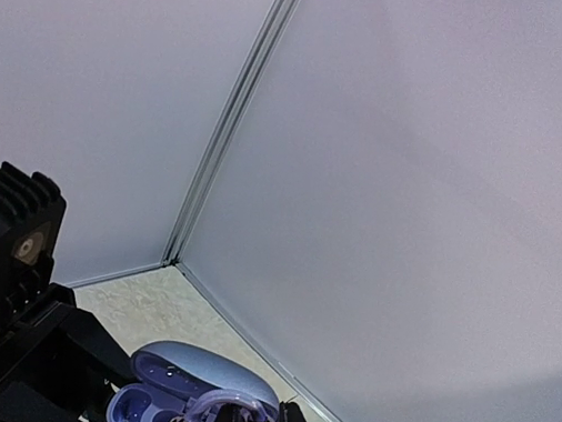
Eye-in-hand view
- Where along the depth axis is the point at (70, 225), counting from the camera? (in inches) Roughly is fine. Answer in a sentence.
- It's about 24 inches away.
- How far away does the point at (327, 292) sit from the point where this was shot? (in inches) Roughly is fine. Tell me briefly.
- About 27 inches.
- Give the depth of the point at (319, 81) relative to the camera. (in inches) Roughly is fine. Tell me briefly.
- About 26 inches.
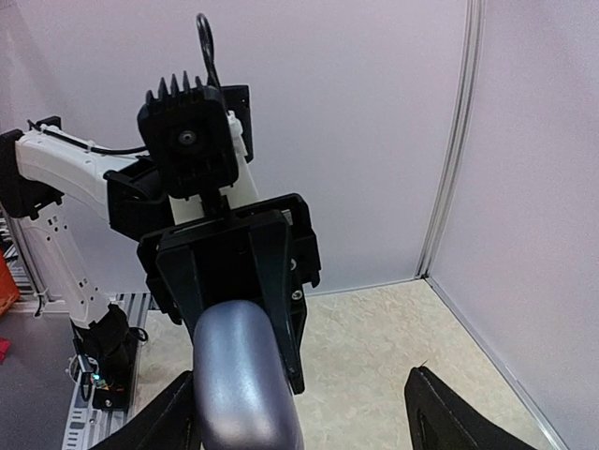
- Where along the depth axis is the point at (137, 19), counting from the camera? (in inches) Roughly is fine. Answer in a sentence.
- It's about 17 inches away.
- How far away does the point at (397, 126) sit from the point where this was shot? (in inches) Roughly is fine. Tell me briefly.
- About 25 inches.
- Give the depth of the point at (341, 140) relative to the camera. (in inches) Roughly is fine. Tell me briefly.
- About 25 inches.
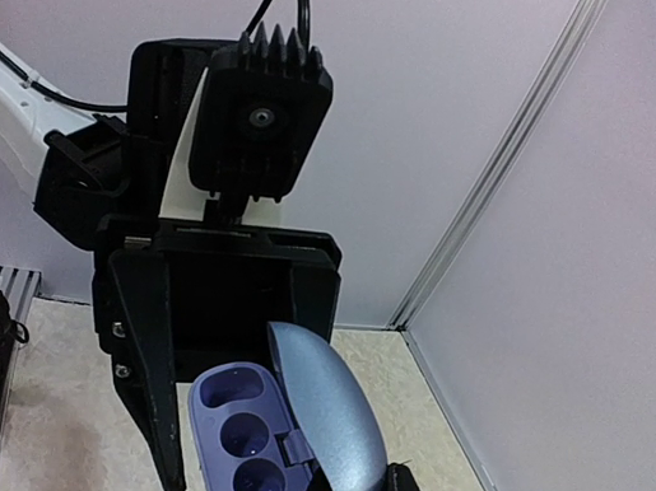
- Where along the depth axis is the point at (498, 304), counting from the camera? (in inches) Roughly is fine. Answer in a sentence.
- It's about 28 inches away.
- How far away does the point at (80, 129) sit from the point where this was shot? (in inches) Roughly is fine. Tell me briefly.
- About 9 inches.
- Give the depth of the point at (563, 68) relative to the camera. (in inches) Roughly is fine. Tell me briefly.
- About 25 inches.
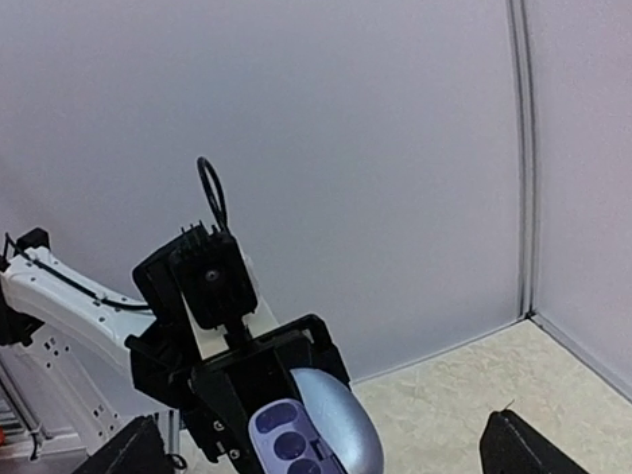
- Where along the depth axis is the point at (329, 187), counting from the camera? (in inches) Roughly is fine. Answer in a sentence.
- It's about 28 inches away.
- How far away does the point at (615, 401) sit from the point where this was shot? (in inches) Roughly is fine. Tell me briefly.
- About 24 inches.
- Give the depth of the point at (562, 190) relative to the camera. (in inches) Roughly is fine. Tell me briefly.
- About 28 inches.
